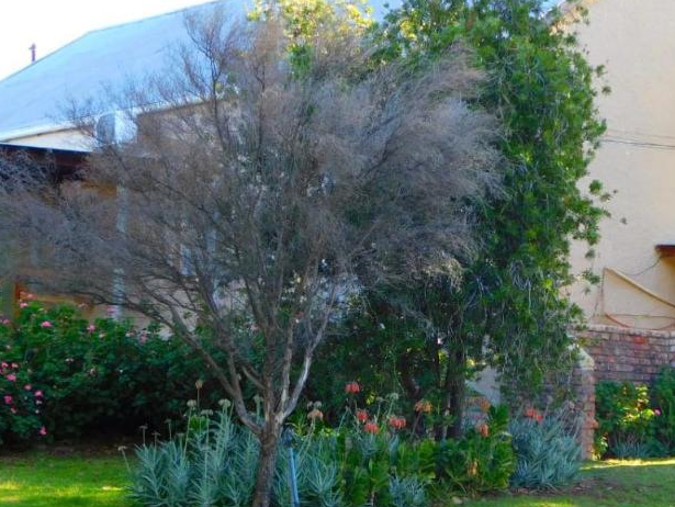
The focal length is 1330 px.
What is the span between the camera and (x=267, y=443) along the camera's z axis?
36.2ft

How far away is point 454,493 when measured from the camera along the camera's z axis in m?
12.4

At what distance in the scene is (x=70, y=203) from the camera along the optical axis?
433 inches

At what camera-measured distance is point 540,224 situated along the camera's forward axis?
13077 mm

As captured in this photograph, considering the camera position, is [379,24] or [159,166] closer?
[159,166]

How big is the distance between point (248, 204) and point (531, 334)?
158 inches

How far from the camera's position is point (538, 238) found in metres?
13.2

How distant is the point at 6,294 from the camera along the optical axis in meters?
19.6

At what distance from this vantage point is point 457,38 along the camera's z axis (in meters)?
12.9

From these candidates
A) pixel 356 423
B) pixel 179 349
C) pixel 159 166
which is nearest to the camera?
pixel 159 166

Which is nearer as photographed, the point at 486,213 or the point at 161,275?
the point at 161,275

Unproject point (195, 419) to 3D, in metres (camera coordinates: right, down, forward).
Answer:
(-1.30, 1.53, 12.23)

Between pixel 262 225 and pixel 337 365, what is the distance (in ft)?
10.5

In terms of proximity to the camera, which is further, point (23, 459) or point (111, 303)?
point (23, 459)

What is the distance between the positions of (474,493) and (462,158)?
3333mm

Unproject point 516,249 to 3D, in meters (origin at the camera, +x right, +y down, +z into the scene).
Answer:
(1.78, -0.04, 13.18)

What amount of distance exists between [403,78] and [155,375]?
5.26m

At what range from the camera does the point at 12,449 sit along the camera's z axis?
1481 centimetres

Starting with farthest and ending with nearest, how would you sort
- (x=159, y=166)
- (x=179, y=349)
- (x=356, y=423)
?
(x=179, y=349), (x=356, y=423), (x=159, y=166)

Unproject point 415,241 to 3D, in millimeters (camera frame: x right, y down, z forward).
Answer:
(667, -98, 11358)

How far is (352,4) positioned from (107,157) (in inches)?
251

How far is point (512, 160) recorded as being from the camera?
13.0m

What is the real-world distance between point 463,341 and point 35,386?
15.6ft
